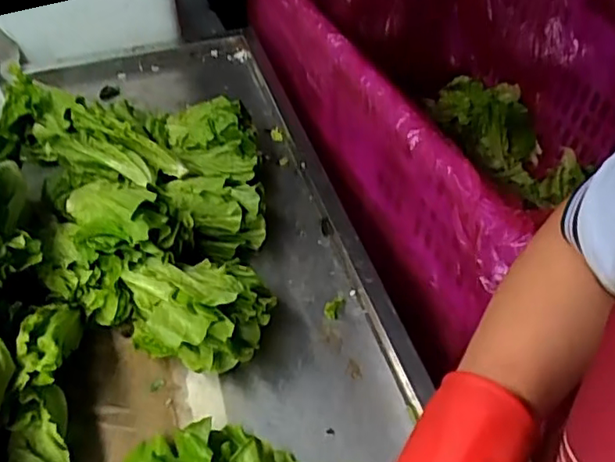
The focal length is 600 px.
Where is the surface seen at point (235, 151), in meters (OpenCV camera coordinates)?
(-0.072, -0.080, 0.605)

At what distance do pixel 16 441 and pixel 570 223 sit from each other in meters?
0.389

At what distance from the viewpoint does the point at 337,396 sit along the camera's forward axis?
0.483 metres

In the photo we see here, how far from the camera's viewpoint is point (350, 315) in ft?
1.736

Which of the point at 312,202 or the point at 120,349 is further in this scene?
the point at 312,202

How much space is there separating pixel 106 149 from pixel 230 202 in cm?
12.3

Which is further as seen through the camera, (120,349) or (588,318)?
(120,349)

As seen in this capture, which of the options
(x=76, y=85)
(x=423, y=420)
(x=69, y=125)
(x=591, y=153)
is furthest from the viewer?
(x=591, y=153)

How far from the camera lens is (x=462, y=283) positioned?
1.800ft

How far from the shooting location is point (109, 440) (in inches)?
18.10

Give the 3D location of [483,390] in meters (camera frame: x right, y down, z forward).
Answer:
(0.093, 0.084, 0.317)

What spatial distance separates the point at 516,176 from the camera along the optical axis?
0.865m

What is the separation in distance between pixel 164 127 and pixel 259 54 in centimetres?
17.9

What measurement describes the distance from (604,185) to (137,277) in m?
0.340

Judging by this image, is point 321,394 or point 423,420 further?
point 321,394

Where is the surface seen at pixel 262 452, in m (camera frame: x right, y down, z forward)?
(-0.032, 0.155, 0.422)

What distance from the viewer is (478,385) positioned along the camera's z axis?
320 mm

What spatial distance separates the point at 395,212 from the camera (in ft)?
2.077

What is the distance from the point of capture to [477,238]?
1.601 ft

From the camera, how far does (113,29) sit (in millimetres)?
839

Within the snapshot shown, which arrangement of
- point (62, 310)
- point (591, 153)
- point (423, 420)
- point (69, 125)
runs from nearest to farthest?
point (423, 420), point (62, 310), point (69, 125), point (591, 153)

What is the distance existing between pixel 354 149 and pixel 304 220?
0.118 meters

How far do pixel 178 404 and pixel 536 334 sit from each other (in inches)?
10.90
